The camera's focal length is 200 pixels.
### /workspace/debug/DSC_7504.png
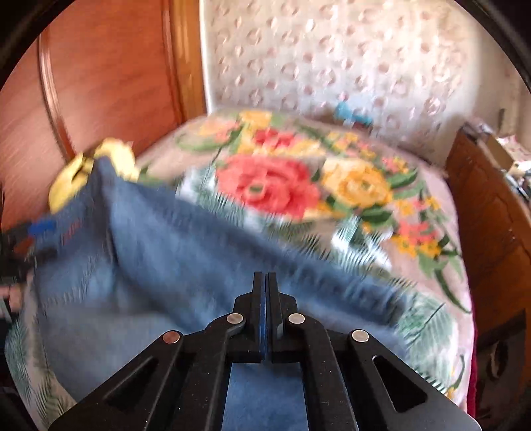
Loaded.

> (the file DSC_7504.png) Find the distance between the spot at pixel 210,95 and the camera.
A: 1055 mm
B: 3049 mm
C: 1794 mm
C
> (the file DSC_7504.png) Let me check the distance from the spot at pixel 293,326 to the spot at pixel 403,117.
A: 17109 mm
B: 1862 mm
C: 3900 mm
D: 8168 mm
B
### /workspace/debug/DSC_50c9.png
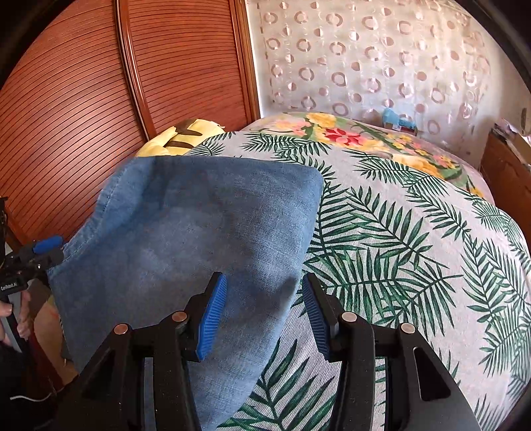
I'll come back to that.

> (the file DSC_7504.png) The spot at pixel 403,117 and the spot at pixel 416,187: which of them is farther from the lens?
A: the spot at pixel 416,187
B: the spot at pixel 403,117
B
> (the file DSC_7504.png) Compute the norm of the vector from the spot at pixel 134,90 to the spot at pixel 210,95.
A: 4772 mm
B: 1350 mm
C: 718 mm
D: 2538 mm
B
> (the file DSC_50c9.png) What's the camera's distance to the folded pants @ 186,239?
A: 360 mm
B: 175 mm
B
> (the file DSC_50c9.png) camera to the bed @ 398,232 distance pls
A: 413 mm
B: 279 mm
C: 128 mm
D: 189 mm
D
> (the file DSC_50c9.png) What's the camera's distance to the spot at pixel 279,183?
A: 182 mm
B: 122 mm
A
